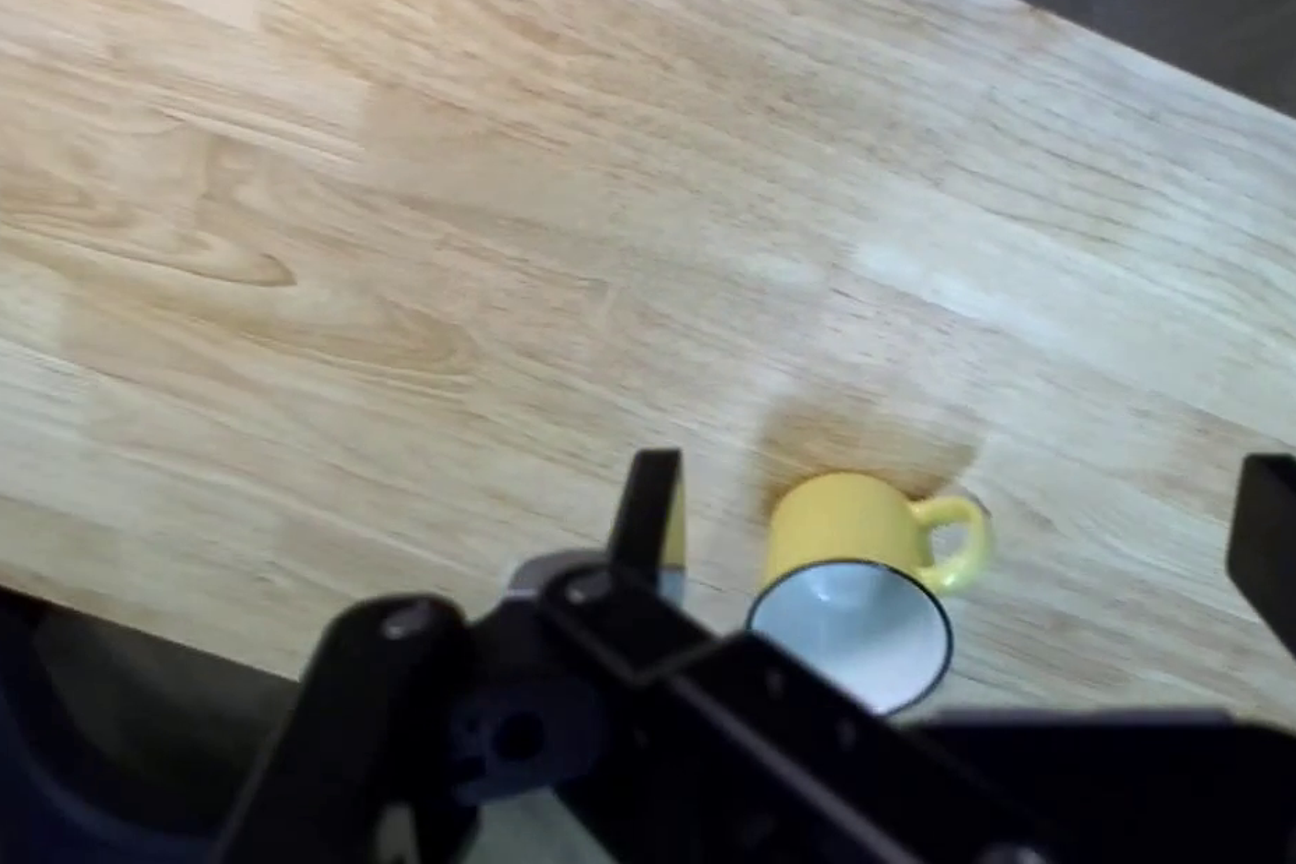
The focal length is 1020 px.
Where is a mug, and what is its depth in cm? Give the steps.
Position in the image: (819, 593)
Edges: (768, 548), (945, 613)
Apparent size = sqrt((945 - 768)**2 + (613 - 548)**2) = 189 px
Actual size ~ 8.9 cm
Distance from the camera = focal length * actual size / apparent size = 1020 * 8.9 / 189 = 48.0 cm
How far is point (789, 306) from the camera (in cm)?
49.8
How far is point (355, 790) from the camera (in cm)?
8.4
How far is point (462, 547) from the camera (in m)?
0.572
